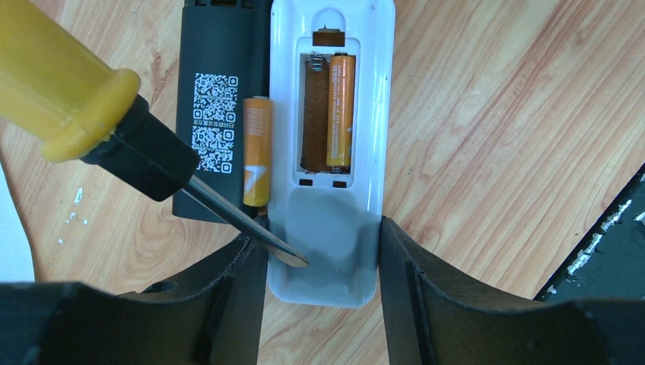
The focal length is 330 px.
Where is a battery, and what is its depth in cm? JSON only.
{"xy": [343, 62], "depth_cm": 12.2}
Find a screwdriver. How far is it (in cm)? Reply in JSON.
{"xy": [72, 100], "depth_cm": 4.6}
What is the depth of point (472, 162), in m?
0.144
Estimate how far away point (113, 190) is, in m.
0.161
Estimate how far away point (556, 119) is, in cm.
13.9
